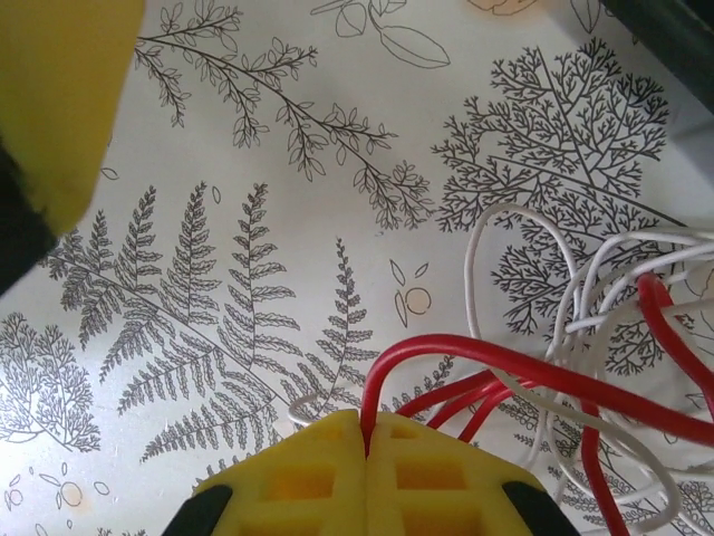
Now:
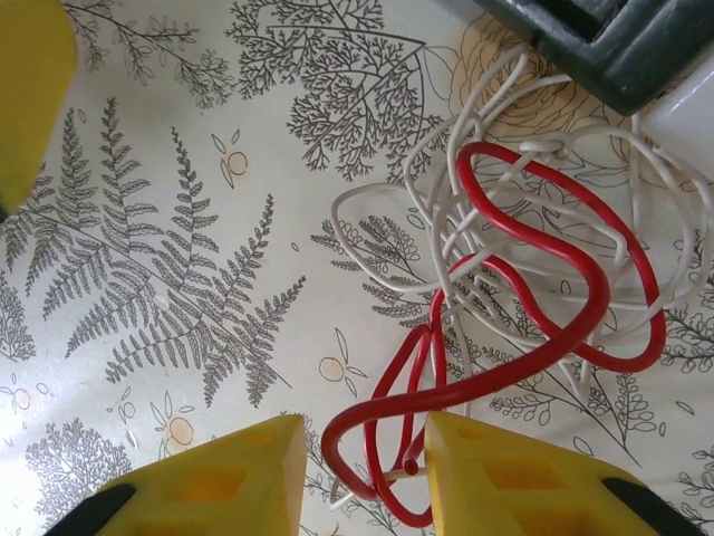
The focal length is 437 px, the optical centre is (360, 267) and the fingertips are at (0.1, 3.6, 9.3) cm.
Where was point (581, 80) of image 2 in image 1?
out of view
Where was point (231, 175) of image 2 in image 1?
[406, 312]
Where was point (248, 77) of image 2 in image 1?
[452, 207]
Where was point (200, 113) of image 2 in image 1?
[379, 232]
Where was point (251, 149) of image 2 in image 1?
[439, 289]
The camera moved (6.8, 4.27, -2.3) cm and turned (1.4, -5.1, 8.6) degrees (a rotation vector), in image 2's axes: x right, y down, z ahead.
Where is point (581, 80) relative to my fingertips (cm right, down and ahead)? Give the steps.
In image 1: out of view, so can't triangulate
Depth by eye ~ 8.6 cm
Right of the camera = (x - centre x) * depth / focal length = (581 - 360) * 8.6 / 437 = 4.3 cm
Down from the camera = (y - centre y) * depth / focal length = (80 - 267) * 8.6 / 437 = -3.7 cm
From the fingertips = (right, down, depth) - fingertips = (4.3, -3.7, 8.6) - (0.1, 3.6, 9.3) = (4.2, -7.3, -0.7) cm
Would closing now pinch that exact spot? no
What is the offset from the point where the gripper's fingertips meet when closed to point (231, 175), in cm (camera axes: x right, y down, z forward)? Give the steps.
In image 1: (406, 312)
Lens distortion: small
Corrected for the turn = (406, 312) rotated by (-1.4, 5.1, -8.6) degrees = (453, 313)
Parallax in x = 453 - 231 = 222 px
Pixels from centre = 453 - 360 = 93 px
Depth = (focal length * move right - pixels from centre * move ahead) / parallax = (437 * 6.8 - 93 * (-2.3)) / 222 = (2971.6 - (-213.9)) / 222 = 3185.5 / 222 = 14.3 cm
Right of the camera = (x - centre x) * depth / focal length = (231 - 360) * 14.3 / 437 = -4.2 cm
Down from the camera = (y - centre y) * depth / focal length = (175 - 267) * 14.3 / 437 = -3.0 cm
From the fingertips = (right, down, depth) - fingertips = (-4.2, -3.0, 14.3) - (0.1, 3.6, 9.3) = (-4.3, -6.6, 5.0) cm
Would closing now pinch that exact spot? no
